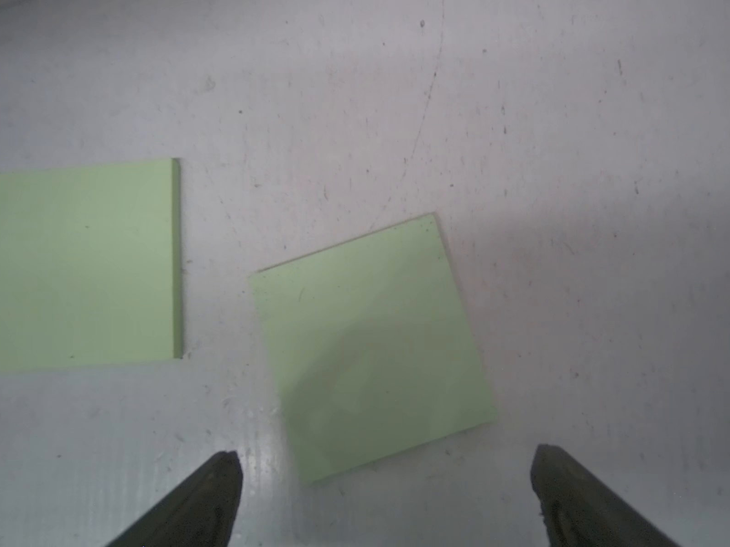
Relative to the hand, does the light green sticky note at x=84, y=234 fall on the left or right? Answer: Pretty sure it's left.
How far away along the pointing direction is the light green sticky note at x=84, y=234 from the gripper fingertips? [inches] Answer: Around 2 in to go.
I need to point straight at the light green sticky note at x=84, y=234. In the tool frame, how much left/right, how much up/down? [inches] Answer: It's 5 in to the left and 2 in up in the gripper's frame.
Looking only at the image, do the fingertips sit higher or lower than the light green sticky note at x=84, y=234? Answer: In the image, the fingertips appear lower than the light green sticky note at x=84, y=234.
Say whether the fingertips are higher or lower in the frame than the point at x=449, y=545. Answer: The fingertips are higher in the frame.
